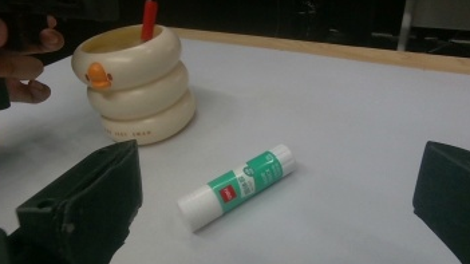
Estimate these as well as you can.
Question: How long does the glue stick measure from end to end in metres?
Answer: 0.094

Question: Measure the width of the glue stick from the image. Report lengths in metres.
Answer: 0.025

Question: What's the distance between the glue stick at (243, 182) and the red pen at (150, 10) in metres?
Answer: 0.197

